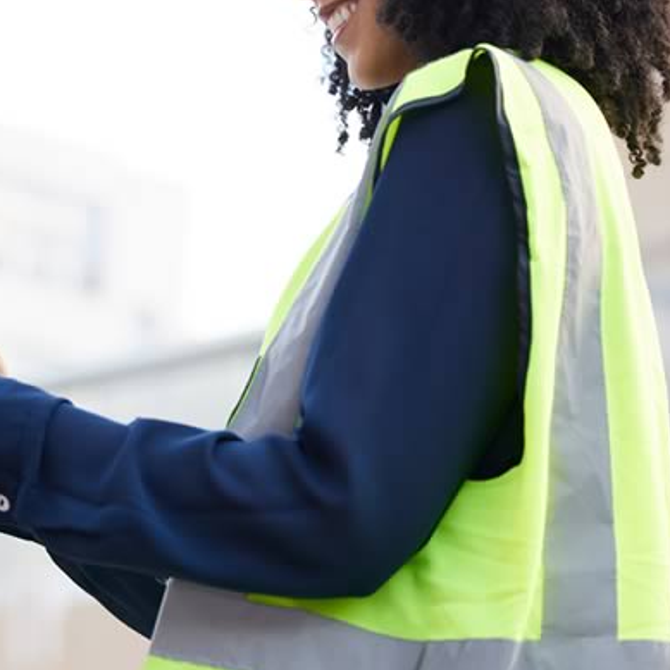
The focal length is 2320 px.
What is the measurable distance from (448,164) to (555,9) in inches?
9.2

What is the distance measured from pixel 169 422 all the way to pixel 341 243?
20cm

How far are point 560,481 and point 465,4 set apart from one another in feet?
1.34

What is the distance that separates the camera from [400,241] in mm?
1658

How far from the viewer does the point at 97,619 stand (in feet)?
75.8

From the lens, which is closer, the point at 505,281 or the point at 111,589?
the point at 505,281

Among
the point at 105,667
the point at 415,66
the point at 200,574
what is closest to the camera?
the point at 200,574

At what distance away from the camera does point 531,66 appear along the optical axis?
179cm

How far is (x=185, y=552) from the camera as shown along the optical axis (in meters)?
1.62

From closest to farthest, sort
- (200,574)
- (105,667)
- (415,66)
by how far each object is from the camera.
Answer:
(200,574), (415,66), (105,667)

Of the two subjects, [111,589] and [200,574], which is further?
[111,589]

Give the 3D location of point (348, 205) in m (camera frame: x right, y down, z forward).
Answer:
(0.01, -0.10, 1.78)

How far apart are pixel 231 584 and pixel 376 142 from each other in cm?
35

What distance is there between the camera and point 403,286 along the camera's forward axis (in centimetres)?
164

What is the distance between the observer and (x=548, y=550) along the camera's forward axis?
1.67m

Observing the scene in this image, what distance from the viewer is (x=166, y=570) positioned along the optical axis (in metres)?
1.63

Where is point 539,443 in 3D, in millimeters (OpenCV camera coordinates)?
(145, 76, 1642)

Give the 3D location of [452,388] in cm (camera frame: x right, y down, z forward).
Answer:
(8, 4, 163)

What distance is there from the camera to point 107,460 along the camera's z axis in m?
1.63

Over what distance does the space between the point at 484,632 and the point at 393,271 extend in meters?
0.26

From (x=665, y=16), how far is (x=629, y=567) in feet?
1.73

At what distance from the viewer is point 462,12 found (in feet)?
6.10
